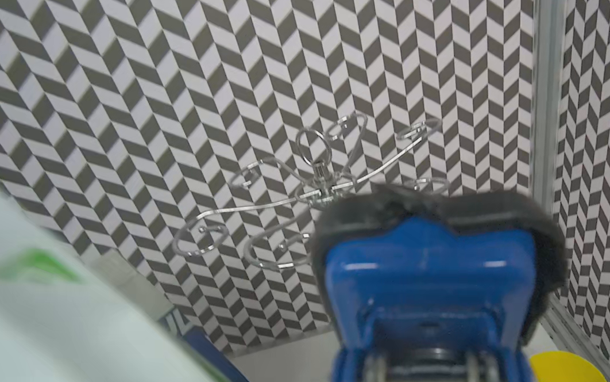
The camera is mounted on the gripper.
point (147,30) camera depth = 53 centimeters
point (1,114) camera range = 57 centimeters
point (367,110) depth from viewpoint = 56 centimeters
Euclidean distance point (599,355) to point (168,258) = 66 centimeters
